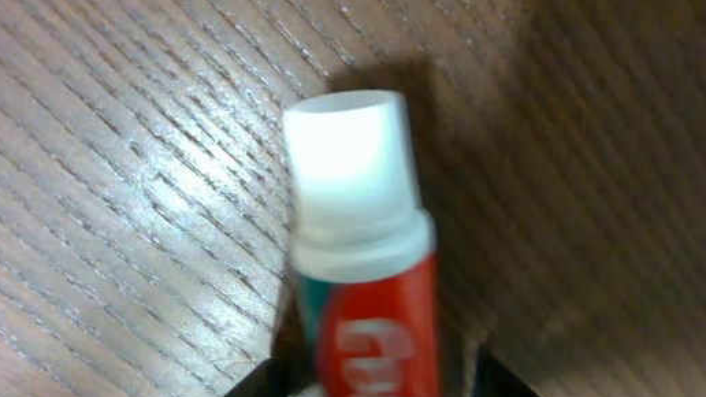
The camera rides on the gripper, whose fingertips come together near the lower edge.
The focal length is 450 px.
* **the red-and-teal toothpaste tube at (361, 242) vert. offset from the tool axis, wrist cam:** Up 4.0 cm
